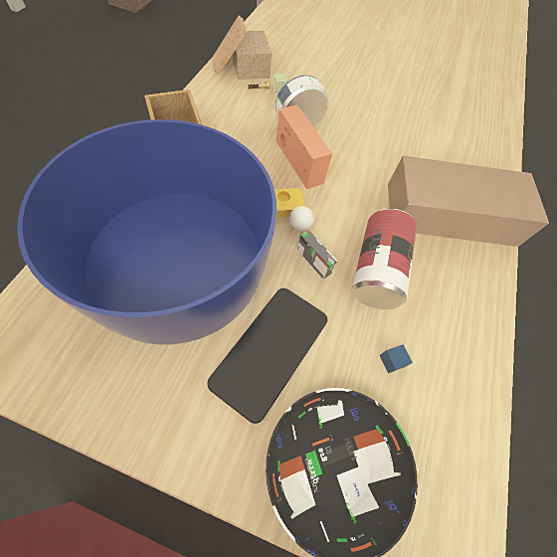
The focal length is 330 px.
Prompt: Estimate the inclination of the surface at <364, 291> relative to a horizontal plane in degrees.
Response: ~90°

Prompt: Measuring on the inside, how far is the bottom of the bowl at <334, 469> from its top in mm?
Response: ~36 mm

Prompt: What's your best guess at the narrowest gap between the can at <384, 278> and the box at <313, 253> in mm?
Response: ~27 mm

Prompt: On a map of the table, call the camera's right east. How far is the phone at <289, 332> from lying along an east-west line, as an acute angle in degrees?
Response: ~55°

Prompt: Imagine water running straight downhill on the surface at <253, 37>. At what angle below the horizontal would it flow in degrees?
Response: ~0°

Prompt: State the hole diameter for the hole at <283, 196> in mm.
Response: ~20 mm

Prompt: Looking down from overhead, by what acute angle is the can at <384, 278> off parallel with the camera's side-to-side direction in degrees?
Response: ~73°

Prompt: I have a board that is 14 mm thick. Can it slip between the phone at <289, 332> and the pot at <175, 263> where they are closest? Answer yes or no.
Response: yes

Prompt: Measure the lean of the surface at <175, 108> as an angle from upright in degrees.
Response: ~0°

